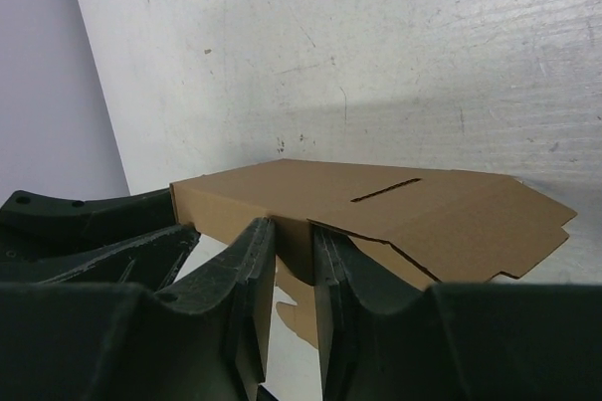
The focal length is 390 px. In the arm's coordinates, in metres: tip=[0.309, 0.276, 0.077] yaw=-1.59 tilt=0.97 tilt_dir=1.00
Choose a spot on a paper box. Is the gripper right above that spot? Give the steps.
Paper box: at (436, 226)
Going straight down, the gripper lands at: (322, 196)
Offset right in the image ≈ 0.049 m
Offset up in the image ≈ 0.011 m, ignoring height (the point only appears below the landing spot because of the viewpoint)
Image right, in the arm's axes = (cos(yaw), sin(yaw)) = (cos(-1.59), sin(-1.59)) = (-0.019, -1.000)
Image up, in the arm's axes = (-sin(yaw), cos(yaw)) = (1.000, -0.019)
Move = offset right × image right + offset up × image up = 0.049 × (-0.019, -1.000) + 0.011 × (1.000, -0.019) = (0.010, -0.049) m
Goal = tip + move = (0.309, 0.276) + (0.010, -0.049) = (0.319, 0.227) m
Distance to move = √(0.010² + (-0.049)²) = 0.050 m
Lined up (within 0.02 m)? 0.050 ≥ 0.02, so no
